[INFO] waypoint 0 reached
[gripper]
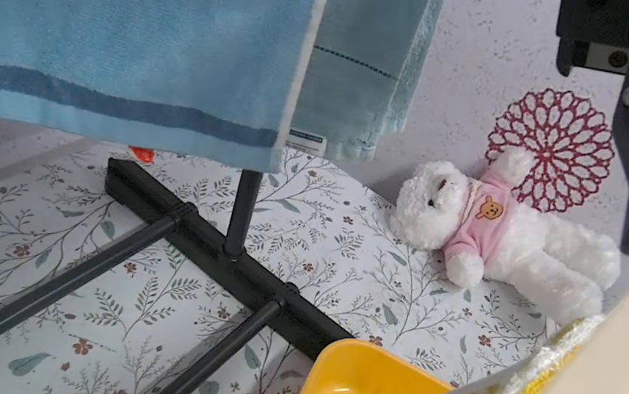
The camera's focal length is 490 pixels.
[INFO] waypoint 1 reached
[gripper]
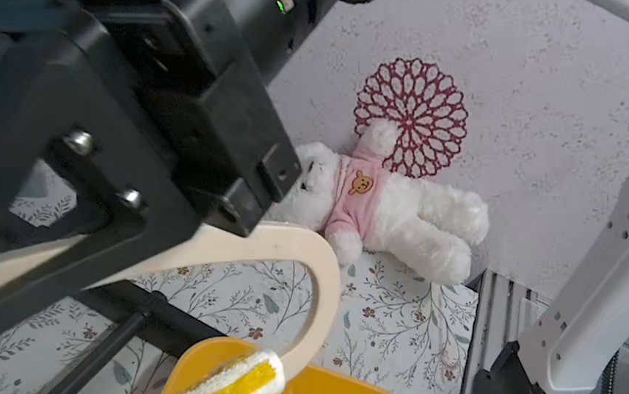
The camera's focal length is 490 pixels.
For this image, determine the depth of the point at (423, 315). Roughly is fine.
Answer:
I'd say 66 centimetres.
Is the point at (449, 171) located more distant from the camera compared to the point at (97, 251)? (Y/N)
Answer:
Y
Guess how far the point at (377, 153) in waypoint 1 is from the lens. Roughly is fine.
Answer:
Maybe 74 centimetres.
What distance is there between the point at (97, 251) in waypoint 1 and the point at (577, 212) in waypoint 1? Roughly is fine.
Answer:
It's about 71 centimetres.
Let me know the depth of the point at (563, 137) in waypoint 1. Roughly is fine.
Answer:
Depth: 66 centimetres.
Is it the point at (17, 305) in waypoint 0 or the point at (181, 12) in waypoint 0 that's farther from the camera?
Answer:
The point at (17, 305) in waypoint 0 lies farther out.
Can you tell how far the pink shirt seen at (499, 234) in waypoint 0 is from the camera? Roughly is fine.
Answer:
66 centimetres or so.
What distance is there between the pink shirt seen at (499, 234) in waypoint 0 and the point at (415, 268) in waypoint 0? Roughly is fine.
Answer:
~12 centimetres
